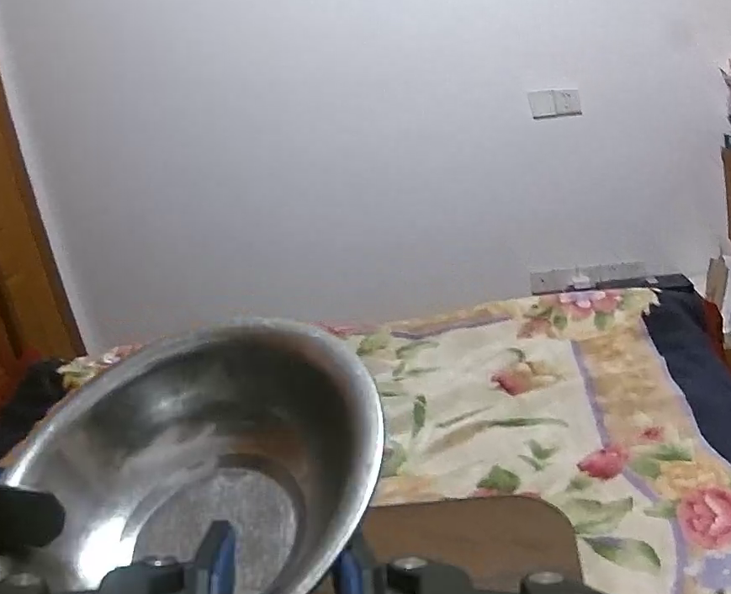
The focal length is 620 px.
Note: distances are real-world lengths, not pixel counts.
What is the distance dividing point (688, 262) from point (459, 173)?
876mm

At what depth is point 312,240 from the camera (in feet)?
7.239

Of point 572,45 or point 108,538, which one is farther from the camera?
point 572,45

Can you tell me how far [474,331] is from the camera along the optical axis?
4.398 feet

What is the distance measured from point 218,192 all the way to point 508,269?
1060 mm

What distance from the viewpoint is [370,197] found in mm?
2131

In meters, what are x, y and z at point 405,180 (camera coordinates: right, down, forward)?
(0.138, -0.397, 2.097)

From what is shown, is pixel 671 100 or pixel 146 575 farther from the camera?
pixel 671 100

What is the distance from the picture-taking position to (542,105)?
1951 mm

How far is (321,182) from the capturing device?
213.8 centimetres

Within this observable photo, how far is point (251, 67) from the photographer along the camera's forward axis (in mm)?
2040

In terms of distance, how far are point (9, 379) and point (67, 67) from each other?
54.53 inches

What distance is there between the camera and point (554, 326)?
1262 millimetres

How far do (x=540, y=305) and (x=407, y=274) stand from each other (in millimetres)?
866

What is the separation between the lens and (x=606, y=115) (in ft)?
6.310

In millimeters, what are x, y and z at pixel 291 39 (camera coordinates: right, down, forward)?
(-227, -888, 1994)

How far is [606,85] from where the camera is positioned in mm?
1895

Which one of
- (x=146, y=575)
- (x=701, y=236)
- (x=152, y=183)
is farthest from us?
(x=152, y=183)

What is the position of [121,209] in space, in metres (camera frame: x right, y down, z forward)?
(-0.926, -0.360, 2.266)

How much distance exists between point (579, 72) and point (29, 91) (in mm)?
2050

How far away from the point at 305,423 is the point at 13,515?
0.320 ft

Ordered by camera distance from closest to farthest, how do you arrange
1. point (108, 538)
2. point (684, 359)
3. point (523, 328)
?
point (108, 538), point (684, 359), point (523, 328)

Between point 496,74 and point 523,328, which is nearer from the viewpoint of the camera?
point 523,328
